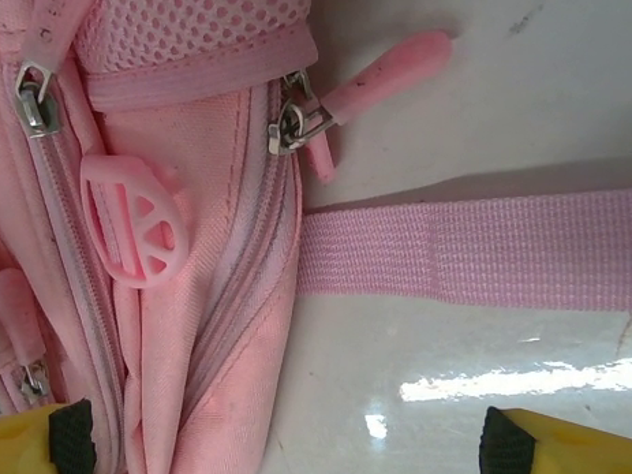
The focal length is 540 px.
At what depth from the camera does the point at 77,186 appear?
0.451 feet

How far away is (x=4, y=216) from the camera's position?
0.152 m

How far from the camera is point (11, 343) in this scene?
17.1cm

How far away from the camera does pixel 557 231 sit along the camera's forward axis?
0.123m

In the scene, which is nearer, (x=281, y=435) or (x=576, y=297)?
(x=576, y=297)

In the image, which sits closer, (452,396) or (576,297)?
(576,297)

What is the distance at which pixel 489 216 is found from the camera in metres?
0.130

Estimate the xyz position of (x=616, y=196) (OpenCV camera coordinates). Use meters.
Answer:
(0.062, -0.008, 0.114)

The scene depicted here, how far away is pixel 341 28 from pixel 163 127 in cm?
5.1

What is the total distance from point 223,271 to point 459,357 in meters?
0.068

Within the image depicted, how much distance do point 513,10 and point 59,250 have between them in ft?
0.422

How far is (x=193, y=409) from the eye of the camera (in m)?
0.170

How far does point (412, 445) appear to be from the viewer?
6.56 inches

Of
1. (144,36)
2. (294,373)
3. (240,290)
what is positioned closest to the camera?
(144,36)

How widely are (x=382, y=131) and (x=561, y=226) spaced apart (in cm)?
4.7

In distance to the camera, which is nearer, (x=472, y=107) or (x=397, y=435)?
(x=472, y=107)

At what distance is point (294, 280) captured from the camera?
150 millimetres

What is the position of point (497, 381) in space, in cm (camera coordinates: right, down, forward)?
(4.7, 3.8, 14.3)

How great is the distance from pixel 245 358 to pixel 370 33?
0.316 feet

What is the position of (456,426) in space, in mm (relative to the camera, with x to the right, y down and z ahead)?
(40, 54, 155)

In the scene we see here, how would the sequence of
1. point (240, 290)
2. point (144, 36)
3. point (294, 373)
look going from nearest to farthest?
point (144, 36)
point (240, 290)
point (294, 373)

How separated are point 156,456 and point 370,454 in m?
0.071

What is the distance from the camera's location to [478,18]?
117 mm
